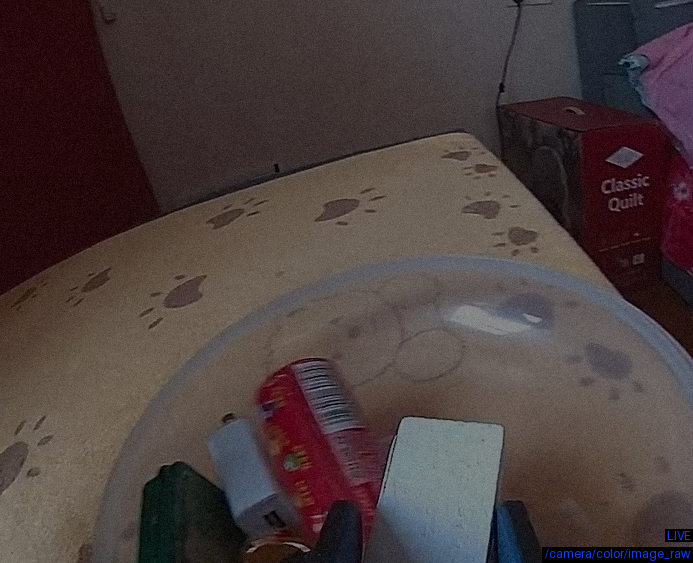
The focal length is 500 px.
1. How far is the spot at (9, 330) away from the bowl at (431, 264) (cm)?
47.8 cm
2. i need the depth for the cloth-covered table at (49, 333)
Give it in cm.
41.0 cm
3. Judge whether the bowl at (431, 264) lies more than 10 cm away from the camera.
yes
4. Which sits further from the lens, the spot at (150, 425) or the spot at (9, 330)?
the spot at (9, 330)
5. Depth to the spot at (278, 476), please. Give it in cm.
15.8 cm
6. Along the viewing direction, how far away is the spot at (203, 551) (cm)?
13.6 cm
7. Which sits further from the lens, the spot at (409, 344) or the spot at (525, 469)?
the spot at (409, 344)
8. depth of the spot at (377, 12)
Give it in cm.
147.7 cm
